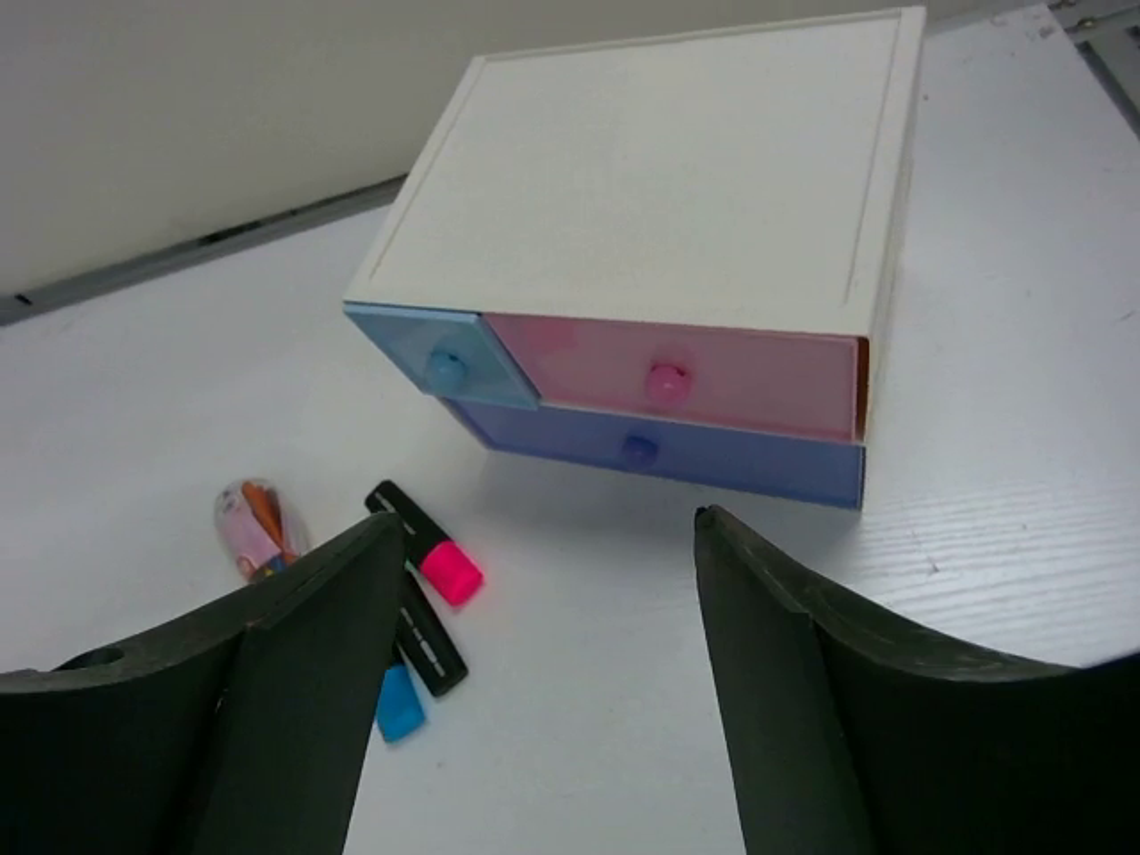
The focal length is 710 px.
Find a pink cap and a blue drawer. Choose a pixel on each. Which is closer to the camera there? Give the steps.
Pink cap: pixel (453, 574), depth ≈ 40.1 cm
Blue drawer: pixel (806, 471), depth ≈ 33.6 cm
Comparison: 33.6 < 40.1
Closer: blue drawer
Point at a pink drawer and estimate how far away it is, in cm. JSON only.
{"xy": [734, 378], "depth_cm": 27.3}
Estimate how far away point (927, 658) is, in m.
0.070
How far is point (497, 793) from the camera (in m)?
0.351
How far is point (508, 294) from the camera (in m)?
0.292
